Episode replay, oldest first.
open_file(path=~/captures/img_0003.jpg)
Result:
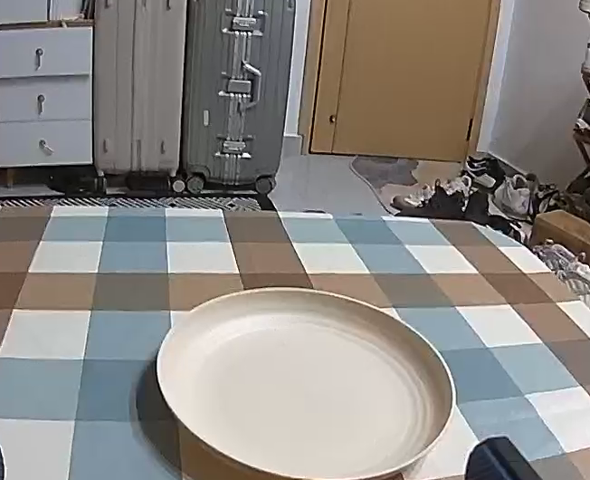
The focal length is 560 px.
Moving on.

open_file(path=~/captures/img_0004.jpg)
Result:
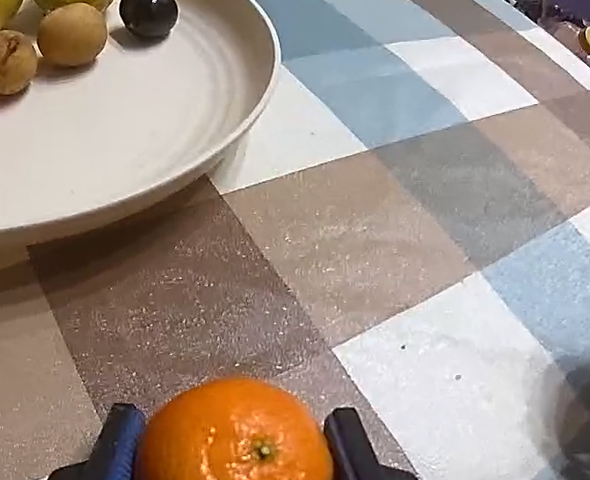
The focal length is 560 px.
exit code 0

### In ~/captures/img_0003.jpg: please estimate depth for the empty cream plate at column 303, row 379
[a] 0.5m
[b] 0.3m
a

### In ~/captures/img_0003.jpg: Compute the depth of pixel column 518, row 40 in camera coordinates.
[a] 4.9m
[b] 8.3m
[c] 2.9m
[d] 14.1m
c

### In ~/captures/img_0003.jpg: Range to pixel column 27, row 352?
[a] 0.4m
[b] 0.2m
a

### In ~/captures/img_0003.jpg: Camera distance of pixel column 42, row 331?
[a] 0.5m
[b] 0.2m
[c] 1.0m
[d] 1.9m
a

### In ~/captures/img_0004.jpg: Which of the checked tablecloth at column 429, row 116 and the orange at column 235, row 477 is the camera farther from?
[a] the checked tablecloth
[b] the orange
a

